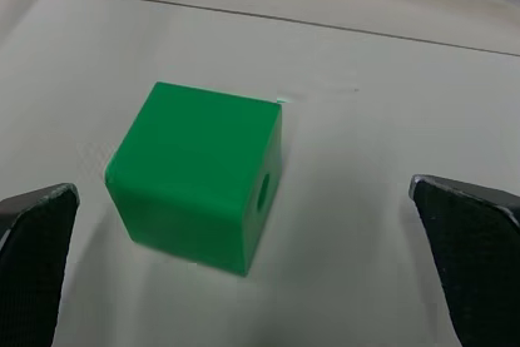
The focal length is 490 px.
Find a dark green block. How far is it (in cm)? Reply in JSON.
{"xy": [197, 177], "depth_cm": 9.4}
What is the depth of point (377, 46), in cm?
15.3
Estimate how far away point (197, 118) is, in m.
0.10
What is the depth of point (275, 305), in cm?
10.5
